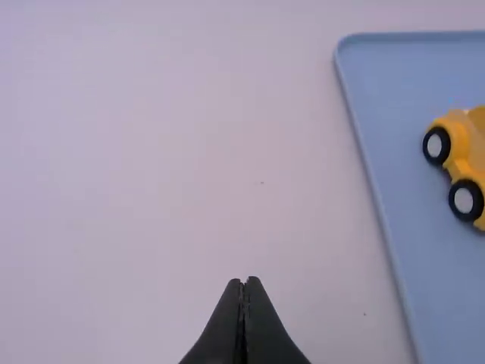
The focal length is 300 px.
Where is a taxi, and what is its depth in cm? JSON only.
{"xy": [463, 164], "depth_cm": 21.0}
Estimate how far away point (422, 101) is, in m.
0.27
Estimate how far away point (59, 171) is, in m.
0.24
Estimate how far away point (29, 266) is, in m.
0.20
